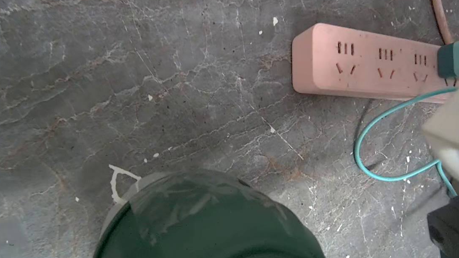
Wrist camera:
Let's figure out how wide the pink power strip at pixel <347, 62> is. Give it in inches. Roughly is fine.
2
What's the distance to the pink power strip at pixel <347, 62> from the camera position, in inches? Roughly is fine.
8
